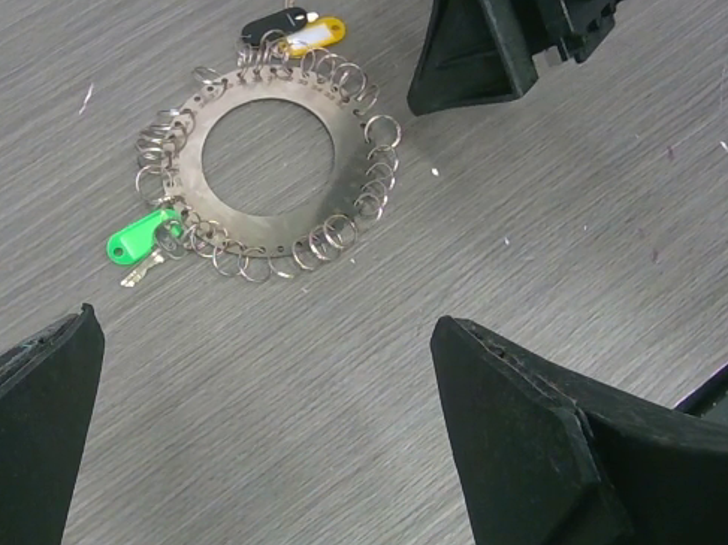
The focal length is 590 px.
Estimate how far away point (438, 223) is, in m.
0.360
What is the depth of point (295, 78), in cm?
39.6
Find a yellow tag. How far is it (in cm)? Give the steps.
Location: (328, 30)
Opposite edges: (288, 46), (344, 24)
Size in the image = sqrt((344 - 288)^2 + (46 - 24)^2) = 60 px
Actual size: about 4.3 cm
Depth = focal length * actual size / size in the image = 590 * 4.3 / 60 = 42.3 cm
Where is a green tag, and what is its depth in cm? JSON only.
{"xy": [130, 244], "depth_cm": 35.4}
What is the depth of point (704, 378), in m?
0.324
